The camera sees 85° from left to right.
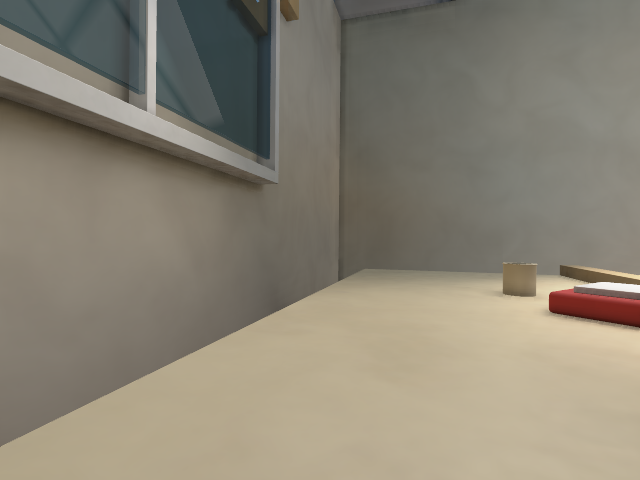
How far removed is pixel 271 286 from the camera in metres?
1.729

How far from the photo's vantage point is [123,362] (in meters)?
0.877

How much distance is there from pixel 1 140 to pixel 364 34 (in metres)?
3.035

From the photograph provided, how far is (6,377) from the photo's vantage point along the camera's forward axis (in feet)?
2.069

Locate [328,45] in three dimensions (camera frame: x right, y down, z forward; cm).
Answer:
(6.5, -149.7, 269.8)

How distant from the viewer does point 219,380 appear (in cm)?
40.5

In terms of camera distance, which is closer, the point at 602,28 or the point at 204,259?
the point at 204,259

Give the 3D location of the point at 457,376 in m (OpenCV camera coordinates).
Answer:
(0.166, 0.165, 0.424)

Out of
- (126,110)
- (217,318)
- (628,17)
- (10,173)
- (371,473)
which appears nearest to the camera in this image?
(371,473)

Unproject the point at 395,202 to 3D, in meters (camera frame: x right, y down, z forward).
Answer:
(0.635, -0.315, 2.947)

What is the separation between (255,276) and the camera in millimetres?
1563

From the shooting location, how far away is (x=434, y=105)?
2.859 meters

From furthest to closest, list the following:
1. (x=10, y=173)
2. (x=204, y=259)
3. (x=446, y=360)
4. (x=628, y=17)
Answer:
(x=628, y=17) → (x=204, y=259) → (x=10, y=173) → (x=446, y=360)

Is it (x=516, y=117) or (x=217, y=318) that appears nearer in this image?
(x=217, y=318)

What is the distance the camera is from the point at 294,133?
6.604 ft

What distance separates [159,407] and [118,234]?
0.644 meters

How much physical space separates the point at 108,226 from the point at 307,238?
1.487m

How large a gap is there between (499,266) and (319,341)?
8.438ft

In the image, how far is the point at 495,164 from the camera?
273.1cm

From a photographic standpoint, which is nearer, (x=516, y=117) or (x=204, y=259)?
(x=204, y=259)

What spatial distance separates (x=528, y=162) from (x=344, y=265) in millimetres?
1645

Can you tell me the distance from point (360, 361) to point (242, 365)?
0.156 meters

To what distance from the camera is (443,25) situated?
2.839 m
